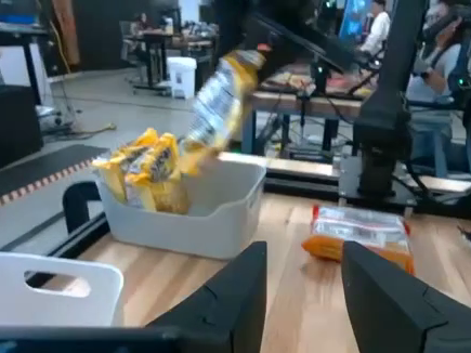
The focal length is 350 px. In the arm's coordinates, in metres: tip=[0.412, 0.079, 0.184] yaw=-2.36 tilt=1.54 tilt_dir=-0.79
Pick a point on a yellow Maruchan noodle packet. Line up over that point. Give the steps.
Yellow Maruchan noodle packet: pixel (113, 164)
Going straight down, the gripper lands: below the image
Error right in the image ~ -0.203 m
Error up in the image ~ 0.306 m
Image right, in the arm's axes = (cos(yaw), sin(yaw)) = (cos(-2.36), sin(-2.36)) = (-0.710, -0.704)
Image up, in the arm's axes = (-sin(yaw), cos(yaw)) = (0.704, -0.710)
Move = error right * image right + error up * image up = -0.203 * (-0.710, -0.704) + 0.306 * (0.704, -0.710) = (0.360, -0.074) m
Goal = tip + move = (0.412, 0.079) + (0.360, -0.074) = (0.772, 0.005) m
Distance to move = sqrt(0.360**2 + (-0.074)**2) = 0.368 m
Lined up already (within 0.02 m)? 0.368 >= 0.02, so no
